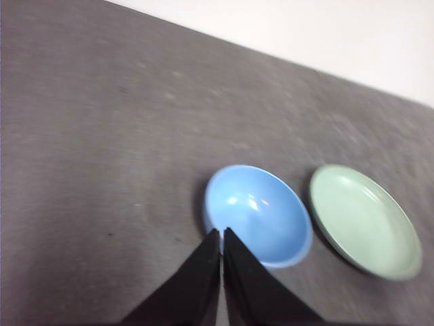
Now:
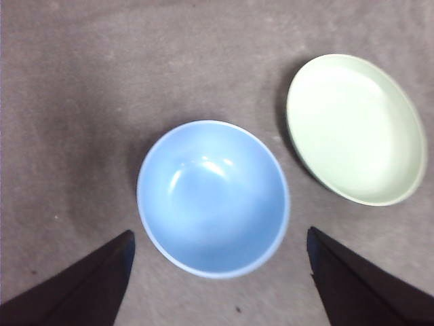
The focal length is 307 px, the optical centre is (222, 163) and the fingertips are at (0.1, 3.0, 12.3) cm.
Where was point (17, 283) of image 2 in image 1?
[97, 238]
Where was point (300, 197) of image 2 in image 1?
[316, 256]
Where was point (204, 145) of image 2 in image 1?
[252, 185]
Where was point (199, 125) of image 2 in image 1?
[253, 168]
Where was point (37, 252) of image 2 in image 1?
[117, 223]
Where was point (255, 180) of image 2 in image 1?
[284, 221]
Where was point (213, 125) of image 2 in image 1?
[262, 173]
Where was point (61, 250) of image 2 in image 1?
[135, 227]
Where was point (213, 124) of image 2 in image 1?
[263, 172]
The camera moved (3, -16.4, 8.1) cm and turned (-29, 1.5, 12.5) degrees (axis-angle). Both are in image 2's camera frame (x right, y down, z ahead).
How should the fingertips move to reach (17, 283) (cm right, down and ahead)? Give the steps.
In image 1: (97, 238)
Lens distortion: small
Without the rotation = (97, 238) rotated by (29, -1.5, -12.5) degrees = (91, 107)
Parallax in y = 107 − 283 = -176 px
Pixels from centre = 107 − 163 = -56 px
Depth = (focal length × move down − pixels from centre × move ahead) / parallax = (307 × (-16.4) − (-56) × 8.1) / (-176) = (-5034.8 − (-453.6)) / (-176) = -4581.2 / (-176) = 26.0 cm
Right of the camera = (x − centre x) × depth / focal length = (17 − 222) × 26.0 / 307 = -17.4 cm
Down from the camera = (y − centre y) × depth / focal length = (283 − 163) × 26.0 / 307 = 10.2 cm
From the fingertips = (right, down, depth) − fingertips = (-17.4, 10.2, 26.0) − (0.1, 3.0, 12.3) = (-17.5, 7.2, 13.7) cm
Would closing now pinch that exact spot? no
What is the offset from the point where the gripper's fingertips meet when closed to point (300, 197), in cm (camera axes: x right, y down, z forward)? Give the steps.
In image 1: (316, 256)
Lens distortion: small
Without the rotation = (316, 256) rotated by (29, -1.5, -12.5) degrees = (307, 76)
Parallax in y = 76 − 197 = -121 px
Pixels from centre = 76 − 163 = -87 px
Depth = (focal length × move down − pixels from centre × move ahead) / parallax = (307 × (-16.4) − (-87) × 8.1) / (-121) = (-5034.8 − (-704.7)) / (-121) = -4330.1 / (-121) = 35.8 cm
Right of the camera = (x − centre x) × depth / focal length = (300 − 222) × 35.8 / 307 = 9.1 cm
Down from the camera = (y − centre y) × depth / focal length = (197 − 163) × 35.8 / 307 = 4.0 cm
From the fingertips = (right, down, depth) − fingertips = (9.1, 4.0, 35.8) − (0.1, 3.0, 12.3) = (9.0, 1.0, 23.5) cm
Would closing now pinch that exact spot? no
